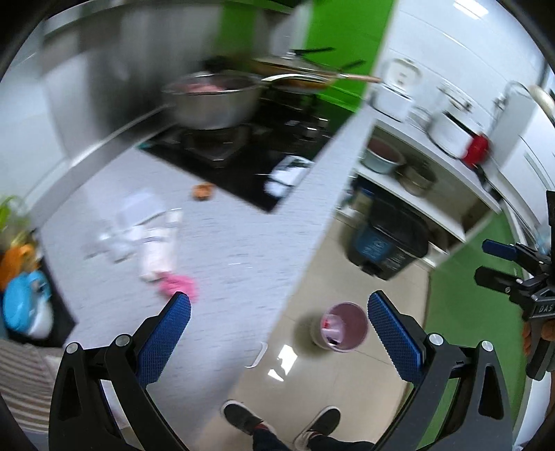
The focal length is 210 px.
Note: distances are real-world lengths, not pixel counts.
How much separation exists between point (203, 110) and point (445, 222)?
4.582 ft

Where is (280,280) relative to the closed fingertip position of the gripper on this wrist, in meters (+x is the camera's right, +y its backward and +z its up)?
(0.002, -0.173, -0.031)

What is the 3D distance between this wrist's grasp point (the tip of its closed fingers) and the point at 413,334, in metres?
0.083

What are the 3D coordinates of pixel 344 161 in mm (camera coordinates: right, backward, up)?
(171, -519, 195)

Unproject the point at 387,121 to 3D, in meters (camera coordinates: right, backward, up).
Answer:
(0.527, -0.840, 0.554)

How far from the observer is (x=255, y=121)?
1.827 ft

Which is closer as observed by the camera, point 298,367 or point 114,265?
point 114,265

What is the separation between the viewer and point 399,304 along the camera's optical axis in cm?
115.7

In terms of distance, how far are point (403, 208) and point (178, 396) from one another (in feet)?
4.287

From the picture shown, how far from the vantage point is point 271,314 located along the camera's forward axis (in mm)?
272

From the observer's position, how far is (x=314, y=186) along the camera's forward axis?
434 mm

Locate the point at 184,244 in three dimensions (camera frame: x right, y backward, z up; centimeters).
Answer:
(-14.8, -31.0, -1.5)

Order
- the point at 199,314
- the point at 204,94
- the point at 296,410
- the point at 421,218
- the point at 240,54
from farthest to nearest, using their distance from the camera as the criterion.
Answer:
the point at 421,218 → the point at 296,410 → the point at 240,54 → the point at 204,94 → the point at 199,314

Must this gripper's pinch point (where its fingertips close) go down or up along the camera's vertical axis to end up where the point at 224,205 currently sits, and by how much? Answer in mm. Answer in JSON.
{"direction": "up", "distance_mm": 88}

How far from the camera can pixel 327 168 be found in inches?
19.08

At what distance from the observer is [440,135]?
0.793m

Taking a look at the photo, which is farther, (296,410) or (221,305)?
(296,410)

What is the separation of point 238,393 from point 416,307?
3.915 ft

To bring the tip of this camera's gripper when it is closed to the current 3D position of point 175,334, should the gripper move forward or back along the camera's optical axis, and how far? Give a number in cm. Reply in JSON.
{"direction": "back", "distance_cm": 4.3}

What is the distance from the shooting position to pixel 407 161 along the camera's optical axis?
1.100m

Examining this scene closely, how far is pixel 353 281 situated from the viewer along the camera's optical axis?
3.975 feet

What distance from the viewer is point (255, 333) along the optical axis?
0.832ft

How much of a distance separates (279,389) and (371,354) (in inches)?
20.72

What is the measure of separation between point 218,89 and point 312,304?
41.07 inches

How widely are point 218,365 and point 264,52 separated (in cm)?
107.6

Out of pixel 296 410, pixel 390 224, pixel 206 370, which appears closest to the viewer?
pixel 206 370

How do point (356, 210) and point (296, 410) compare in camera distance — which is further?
point (356, 210)
